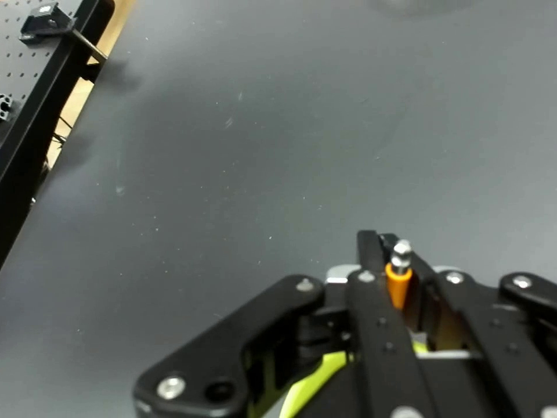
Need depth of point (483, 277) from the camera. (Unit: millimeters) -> 239 mm
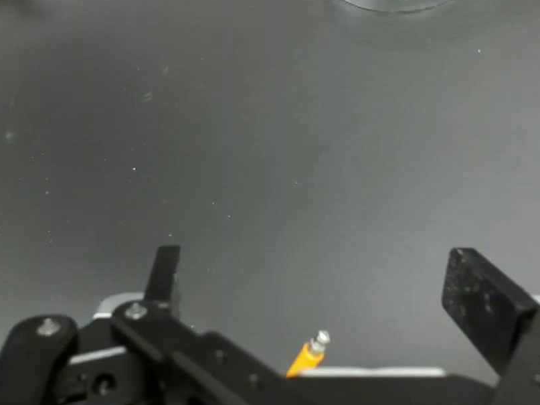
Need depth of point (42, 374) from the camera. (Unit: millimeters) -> 88 mm
